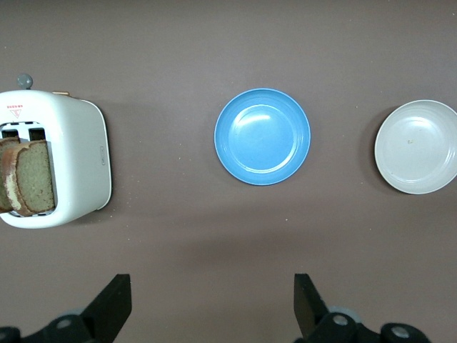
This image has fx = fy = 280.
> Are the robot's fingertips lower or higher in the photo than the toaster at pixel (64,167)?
lower
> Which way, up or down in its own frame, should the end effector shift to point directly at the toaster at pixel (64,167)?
up
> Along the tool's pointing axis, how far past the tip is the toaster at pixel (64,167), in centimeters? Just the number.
27.9
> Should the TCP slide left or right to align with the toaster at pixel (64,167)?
left
